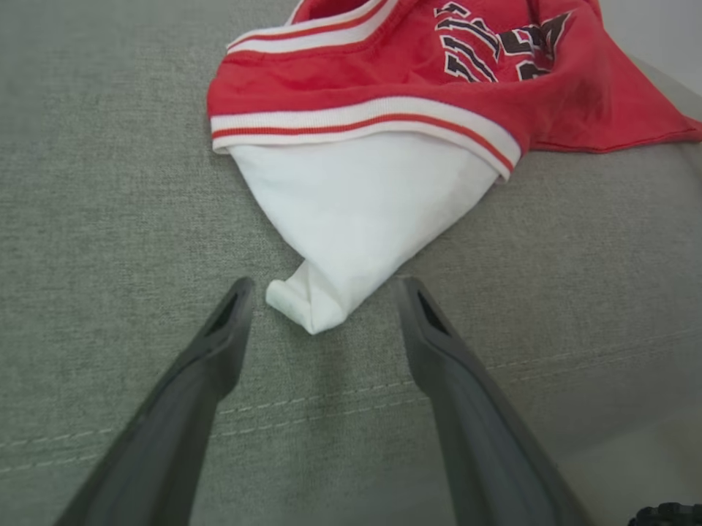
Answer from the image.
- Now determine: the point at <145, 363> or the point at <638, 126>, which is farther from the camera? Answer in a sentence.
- Of the two, the point at <145, 363> and the point at <638, 126>, the farther is the point at <638, 126>.
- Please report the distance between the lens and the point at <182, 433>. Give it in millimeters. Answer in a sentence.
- From the lens, the point at <182, 433> is about 61 millimetres away.
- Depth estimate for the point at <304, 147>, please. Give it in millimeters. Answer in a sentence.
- The point at <304, 147> is at a depth of 142 millimetres.
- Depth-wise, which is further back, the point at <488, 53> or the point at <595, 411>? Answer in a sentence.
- In terms of distance to the camera, between the point at <488, 53> and the point at <595, 411> the larger belongs to the point at <488, 53>.
